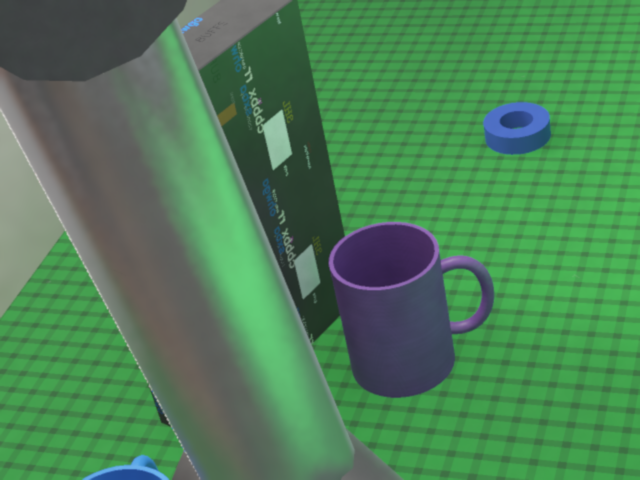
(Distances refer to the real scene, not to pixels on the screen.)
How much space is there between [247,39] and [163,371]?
0.380m

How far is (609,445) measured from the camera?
93.8 centimetres

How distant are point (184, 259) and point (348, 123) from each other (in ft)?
2.649

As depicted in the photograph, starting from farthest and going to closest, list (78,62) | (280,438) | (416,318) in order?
(416,318) > (280,438) > (78,62)

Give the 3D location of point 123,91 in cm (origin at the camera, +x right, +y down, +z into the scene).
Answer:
(-7.4, -5.6, 50.4)

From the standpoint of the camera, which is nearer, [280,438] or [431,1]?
[280,438]

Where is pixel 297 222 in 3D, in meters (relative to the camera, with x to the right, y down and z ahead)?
(-0.017, -0.013, 1.023)

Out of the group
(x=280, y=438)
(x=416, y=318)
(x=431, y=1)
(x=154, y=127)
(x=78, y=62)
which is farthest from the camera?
(x=431, y=1)

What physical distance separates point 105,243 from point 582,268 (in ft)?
2.069

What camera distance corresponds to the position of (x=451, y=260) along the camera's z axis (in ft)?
3.241

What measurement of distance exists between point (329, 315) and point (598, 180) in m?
0.288

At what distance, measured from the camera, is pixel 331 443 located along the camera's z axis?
66.4 cm

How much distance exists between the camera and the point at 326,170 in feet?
3.403

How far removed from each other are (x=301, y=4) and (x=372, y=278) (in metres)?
0.629

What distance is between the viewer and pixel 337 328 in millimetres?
1093

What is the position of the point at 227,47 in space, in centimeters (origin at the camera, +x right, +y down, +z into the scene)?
(-6.3, -13.1, 90.9)

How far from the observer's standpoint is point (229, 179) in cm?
56.3

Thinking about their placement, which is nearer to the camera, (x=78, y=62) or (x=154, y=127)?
(x=78, y=62)

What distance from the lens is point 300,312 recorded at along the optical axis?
105.6 centimetres

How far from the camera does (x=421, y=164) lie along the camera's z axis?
4.152 feet

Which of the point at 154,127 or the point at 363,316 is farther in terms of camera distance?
the point at 363,316

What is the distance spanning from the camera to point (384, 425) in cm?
99.3

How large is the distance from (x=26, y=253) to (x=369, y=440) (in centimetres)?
76.3
